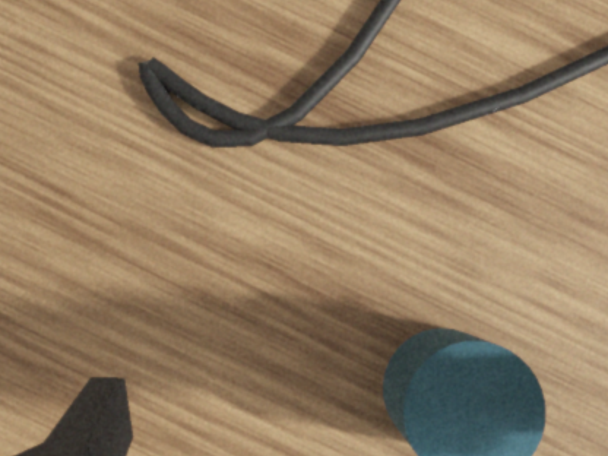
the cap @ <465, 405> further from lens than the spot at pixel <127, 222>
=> No.
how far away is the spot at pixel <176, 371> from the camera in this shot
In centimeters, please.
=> 13.2
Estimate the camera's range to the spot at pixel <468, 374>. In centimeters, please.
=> 11.4
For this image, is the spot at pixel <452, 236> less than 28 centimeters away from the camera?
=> Yes.
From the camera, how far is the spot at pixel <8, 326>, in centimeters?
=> 13.1
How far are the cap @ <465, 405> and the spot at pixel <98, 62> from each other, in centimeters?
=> 10.6
